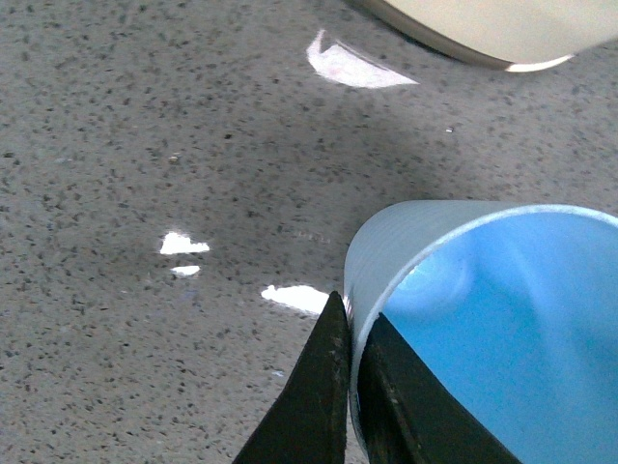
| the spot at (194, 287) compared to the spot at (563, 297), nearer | The spot at (563, 297). |
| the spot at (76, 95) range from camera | 13.8 cm. |
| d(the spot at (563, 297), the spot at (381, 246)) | 6.0 cm. |
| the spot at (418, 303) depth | 16.2 cm. |
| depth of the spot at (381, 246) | 10.4 cm. |
